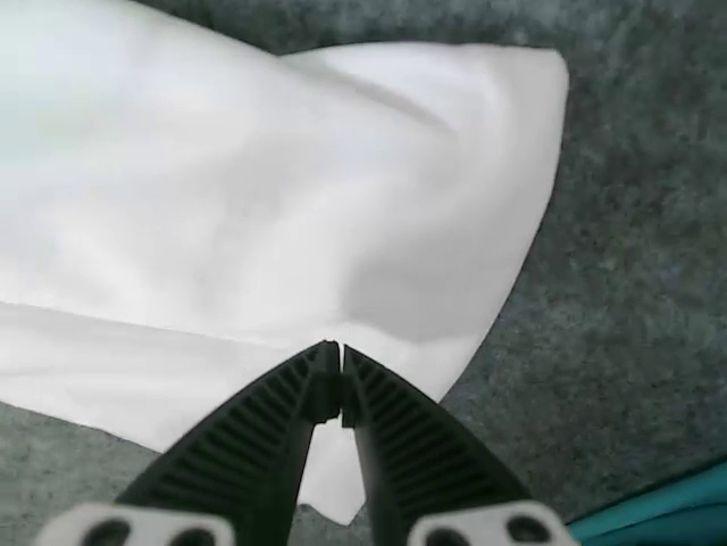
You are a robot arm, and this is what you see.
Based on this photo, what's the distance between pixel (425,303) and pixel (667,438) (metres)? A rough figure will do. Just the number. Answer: 0.10
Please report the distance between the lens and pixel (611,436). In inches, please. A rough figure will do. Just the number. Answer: 7
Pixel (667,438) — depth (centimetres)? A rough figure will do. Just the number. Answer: 17
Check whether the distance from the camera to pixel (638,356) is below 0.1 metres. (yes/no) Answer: No
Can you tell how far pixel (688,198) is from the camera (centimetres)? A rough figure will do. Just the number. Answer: 13
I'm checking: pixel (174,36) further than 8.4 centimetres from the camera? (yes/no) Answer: Yes
